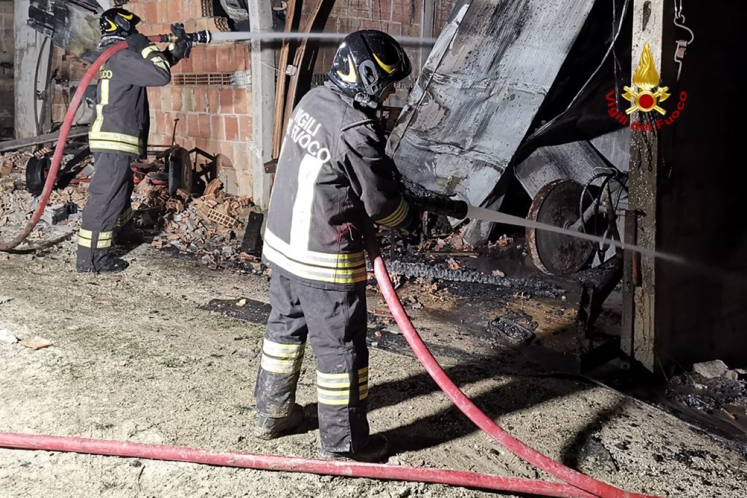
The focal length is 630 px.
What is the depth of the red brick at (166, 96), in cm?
869.5
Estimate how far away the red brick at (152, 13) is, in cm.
837.5
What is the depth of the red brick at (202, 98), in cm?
808.6
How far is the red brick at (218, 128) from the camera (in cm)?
792.2
